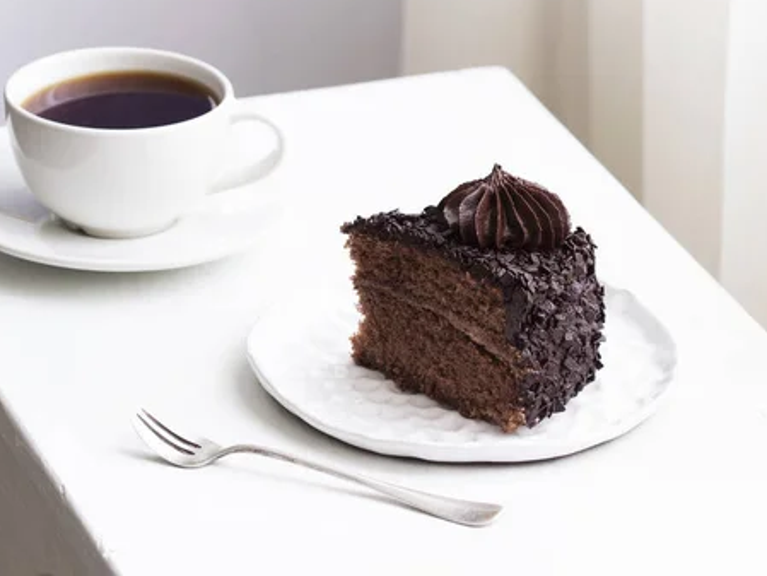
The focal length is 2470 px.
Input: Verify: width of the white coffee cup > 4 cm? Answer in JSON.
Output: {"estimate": true}
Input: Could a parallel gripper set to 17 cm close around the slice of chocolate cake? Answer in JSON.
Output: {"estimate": true}
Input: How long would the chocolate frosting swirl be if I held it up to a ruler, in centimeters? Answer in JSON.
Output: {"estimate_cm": 5.3}
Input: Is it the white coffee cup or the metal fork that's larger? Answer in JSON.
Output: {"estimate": "metal fork"}
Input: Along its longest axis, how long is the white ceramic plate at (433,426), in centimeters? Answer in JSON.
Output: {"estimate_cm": 16.4}
